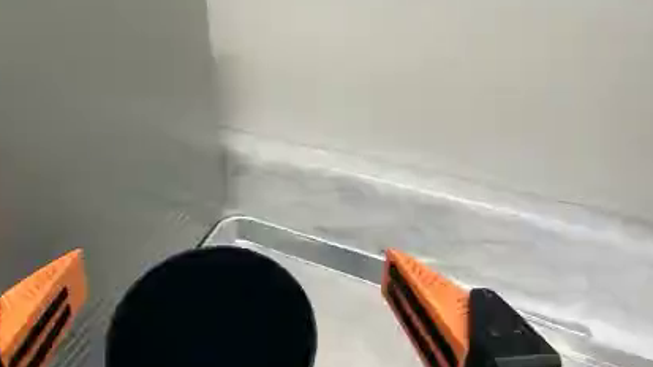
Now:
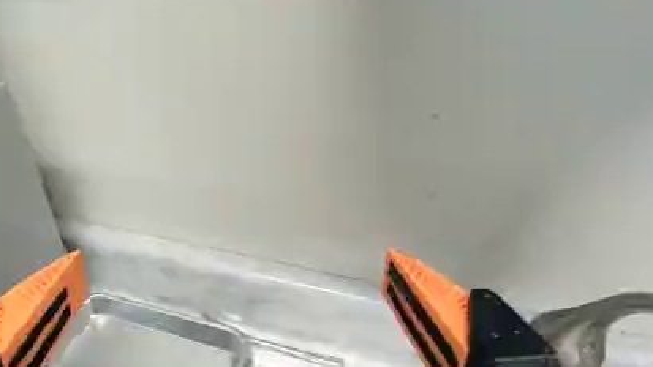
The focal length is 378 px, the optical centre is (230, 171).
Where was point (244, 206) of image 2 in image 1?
[481, 100]
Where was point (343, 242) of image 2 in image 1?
[639, 159]
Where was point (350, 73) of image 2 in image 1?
out of view
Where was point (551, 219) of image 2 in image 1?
out of view
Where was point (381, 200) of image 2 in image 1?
out of view
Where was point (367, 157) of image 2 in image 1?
out of view
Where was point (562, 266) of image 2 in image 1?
out of view
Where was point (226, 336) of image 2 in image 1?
hidden
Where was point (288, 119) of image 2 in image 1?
out of view
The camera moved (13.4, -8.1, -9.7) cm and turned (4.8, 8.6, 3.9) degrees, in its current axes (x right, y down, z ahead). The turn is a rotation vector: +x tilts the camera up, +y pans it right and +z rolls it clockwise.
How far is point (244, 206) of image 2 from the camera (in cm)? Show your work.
In image 1: (481, 100)
Lens distortion: small
Corrected for the turn = (481, 100) rotated by (-4.8, -8.6, -3.9) degrees = (400, 123)
Disparity in x = 400 - 244 = 156 px
Pixels from centre = 400 - 230 = 170 px
Depth = (focal length * move right - pixels from centre * move ahead) / disparity = (378 * 13.4 - 170 * (-9.7)) / 156 = (5065.2 - (-1649)) / 156 = 6714.2 / 156 = 43.0 cm
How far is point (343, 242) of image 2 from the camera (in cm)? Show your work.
In image 1: (639, 159)
Lens distortion: too large to triangulate
Estimated depth ~ 41.1 cm
